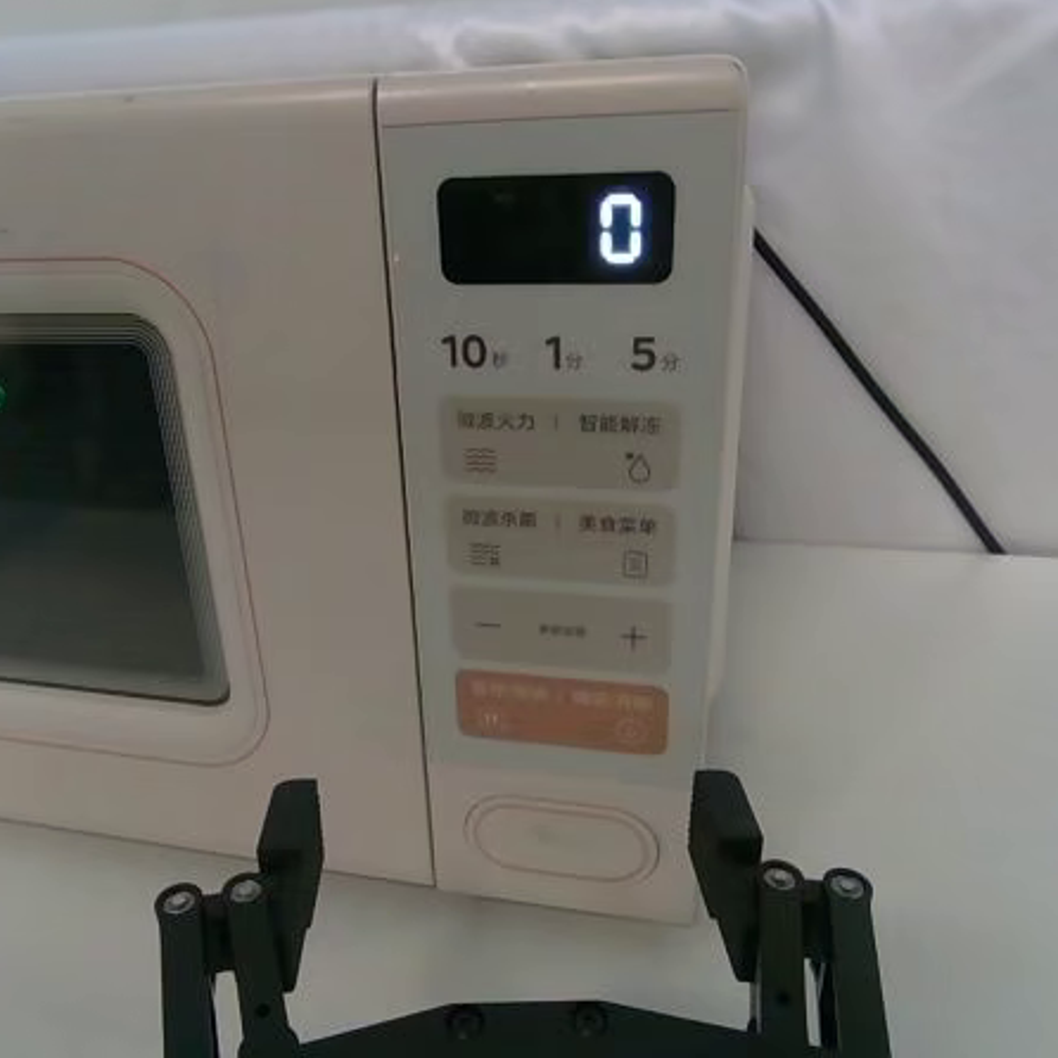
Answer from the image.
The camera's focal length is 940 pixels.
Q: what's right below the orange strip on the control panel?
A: a rounded oval button is below the orange strip.
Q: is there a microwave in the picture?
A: yes, there's a light-colored microwave in view.
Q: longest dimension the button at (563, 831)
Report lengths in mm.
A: 57 mm
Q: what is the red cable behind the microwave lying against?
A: the cable is actually black, and it runs in front of the white backdrop.
